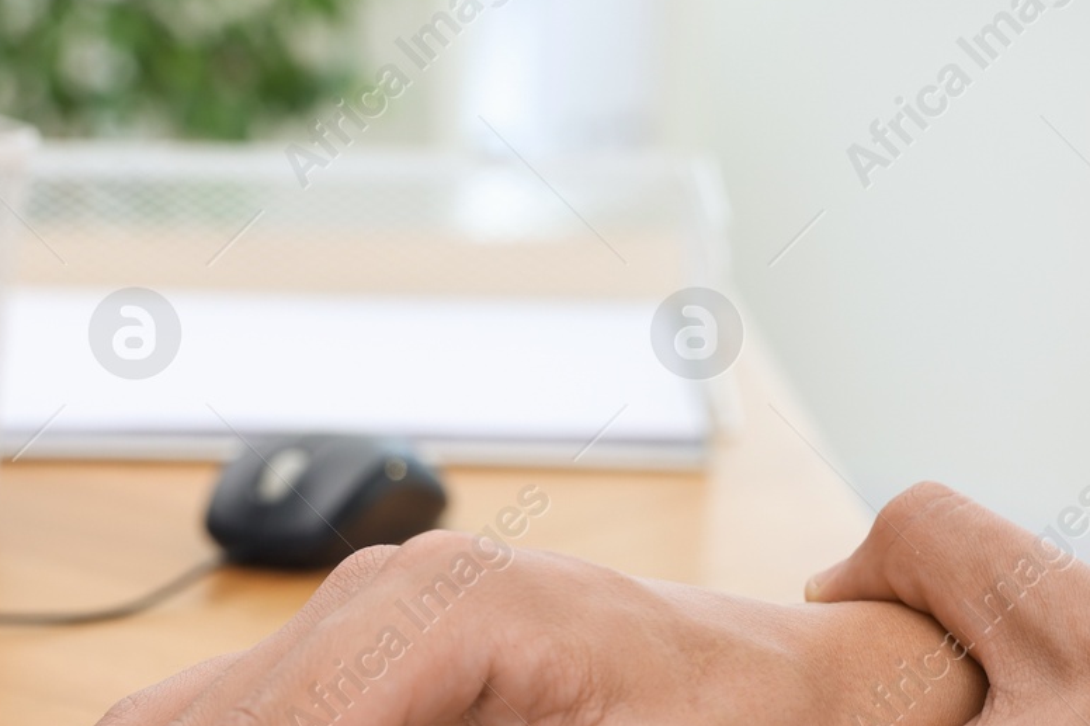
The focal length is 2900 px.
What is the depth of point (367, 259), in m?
1.108
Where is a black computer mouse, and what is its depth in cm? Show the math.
Position in the image: (322, 500)
Edge pixels: (207, 517), (438, 483)
Span in pixels = sqrt((438 - 207)^2 + (517 - 483)^2) = 233 px
Actual span ≈ 7.0 cm
Distance = focal length * actual span / span in pixels = 2900 * 7.0 / 233 = 87.1 cm
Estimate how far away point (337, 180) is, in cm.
106.5
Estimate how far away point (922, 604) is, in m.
0.661
